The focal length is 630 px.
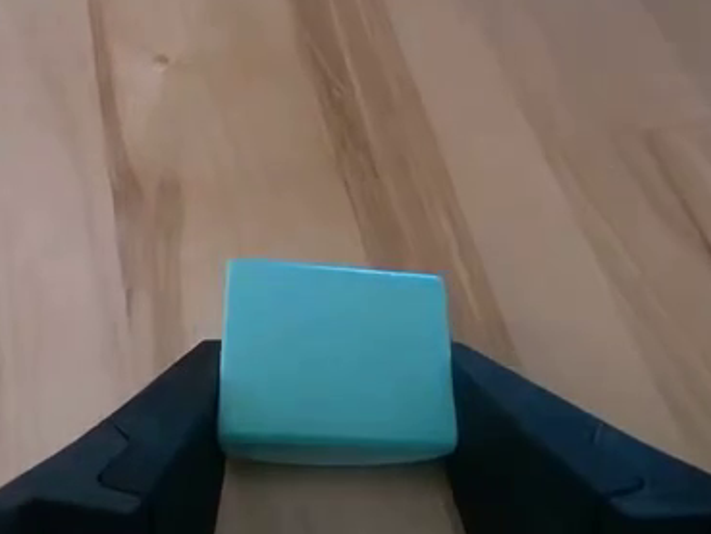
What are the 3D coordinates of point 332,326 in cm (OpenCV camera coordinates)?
(-0.4, 0.9, 9.6)

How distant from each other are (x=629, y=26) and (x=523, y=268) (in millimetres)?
82

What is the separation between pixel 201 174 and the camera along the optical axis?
127mm

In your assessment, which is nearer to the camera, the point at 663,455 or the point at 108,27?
the point at 663,455

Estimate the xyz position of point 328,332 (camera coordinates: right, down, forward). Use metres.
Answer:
(-0.004, 0.010, 0.096)

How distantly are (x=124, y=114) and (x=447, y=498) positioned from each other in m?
0.100

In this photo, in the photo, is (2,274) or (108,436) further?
(2,274)

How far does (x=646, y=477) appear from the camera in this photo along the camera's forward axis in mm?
66

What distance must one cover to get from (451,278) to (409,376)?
3.6 cm

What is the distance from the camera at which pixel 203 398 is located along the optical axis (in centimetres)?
8.2

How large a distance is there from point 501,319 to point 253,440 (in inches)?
2.29

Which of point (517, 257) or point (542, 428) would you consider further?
point (517, 257)

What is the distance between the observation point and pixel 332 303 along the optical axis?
0.322 ft

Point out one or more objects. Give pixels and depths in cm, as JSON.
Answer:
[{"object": "cyan block", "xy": [338, 363], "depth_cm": 9.4}]

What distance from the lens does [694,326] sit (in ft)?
0.432

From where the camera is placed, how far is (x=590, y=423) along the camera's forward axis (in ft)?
0.257

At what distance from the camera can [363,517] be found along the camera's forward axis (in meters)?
0.103

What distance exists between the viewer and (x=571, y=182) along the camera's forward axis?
0.143 metres
